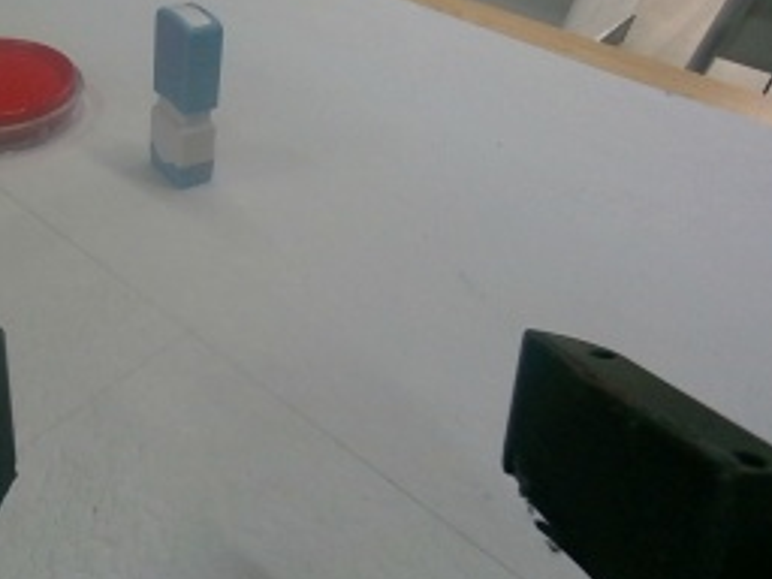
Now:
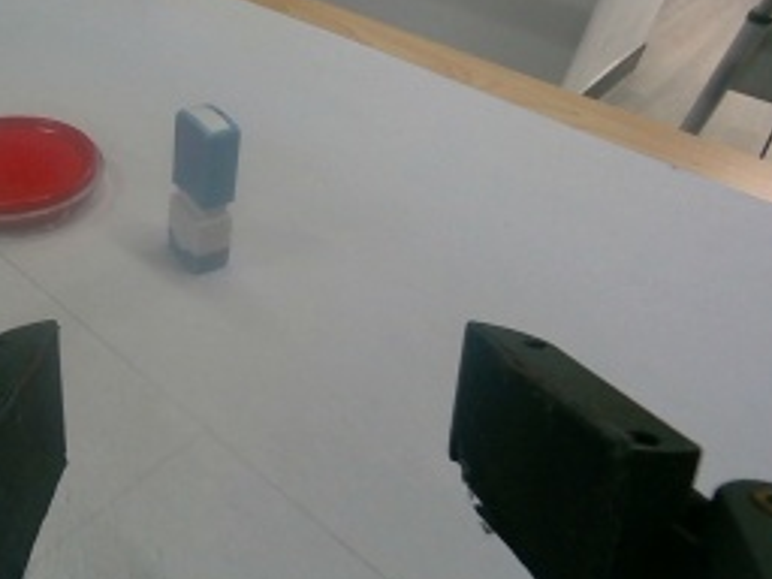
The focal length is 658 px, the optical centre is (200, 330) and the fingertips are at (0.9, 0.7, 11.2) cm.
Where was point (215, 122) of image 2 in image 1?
[197, 18]
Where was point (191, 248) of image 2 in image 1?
[174, 161]
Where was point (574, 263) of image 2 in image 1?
[571, 182]
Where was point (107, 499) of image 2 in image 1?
[86, 396]
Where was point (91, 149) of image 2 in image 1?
[70, 68]
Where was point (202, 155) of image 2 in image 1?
[183, 52]
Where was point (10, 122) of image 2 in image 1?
out of view
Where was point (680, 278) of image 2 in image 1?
[678, 194]
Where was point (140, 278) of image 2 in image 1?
[121, 193]
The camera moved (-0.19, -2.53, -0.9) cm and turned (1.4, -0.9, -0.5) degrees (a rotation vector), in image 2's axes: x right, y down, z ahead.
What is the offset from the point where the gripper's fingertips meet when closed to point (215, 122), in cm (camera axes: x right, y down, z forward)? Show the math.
In image 1: (197, 18)
Lens distortion: small
Without the rotation = (197, 18) rotated by (-1.4, 0.9, 0.5) degrees = (210, 37)
Shift in y = 37 - 122 = -85 px
Pixels from centre = 37 - 330 = -293 px
Depth = (focal length * move down - pixels from centre * move ahead) / shift = (658 * (-2.53) - (-293) * (-0.9)) / (-85) = (-1664.74 - 263.7) / (-85) = -1928.44 / (-85) = 22.7 cm
Right of the camera = (x - centre x) * depth / focal length = (215 - 200) * 22.7 / 658 = 0.5 cm
Down from the camera = (y - centre y) * depth / focal length = (122 - 330) * 22.7 / 658 = -7.2 cm
From the fingertips = (right, down, depth) - fingertips = (0.5, -7.2, 22.7) - (0.9, 0.7, 11.2) = (-0.4, -7.9, 11.5) cm
Would closing now pinch that exact spot? no
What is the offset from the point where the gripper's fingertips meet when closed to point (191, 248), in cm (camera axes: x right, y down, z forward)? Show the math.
In image 1: (174, 161)
Lens distortion: small
Without the rotation = (174, 161) rotated by (-1.4, 0.9, 0.5) degrees = (186, 178)
Shift in y = 178 - 248 = -70 px
Pixels from centre = 178 - 330 = -152 px
Depth = (focal length * move down - pixels from centre * move ahead) / shift = (658 * (-2.53) - (-152) * (-0.9)) / (-70) = (-1664.74 - 136.8) / (-70) = -1801.54 / (-70) = 25.7 cm
Right of the camera = (x - centre x) * depth / focal length = (191 - 200) * 25.7 / 658 = -0.4 cm
Down from the camera = (y - centre y) * depth / focal length = (248 - 330) * 25.7 / 658 = -3.2 cm
From the fingertips = (right, down, depth) - fingertips = (-0.4, -3.2, 25.7) - (0.9, 0.7, 11.2) = (-1.3, -3.9, 14.5) cm
Would closing now pinch that exact spot? no
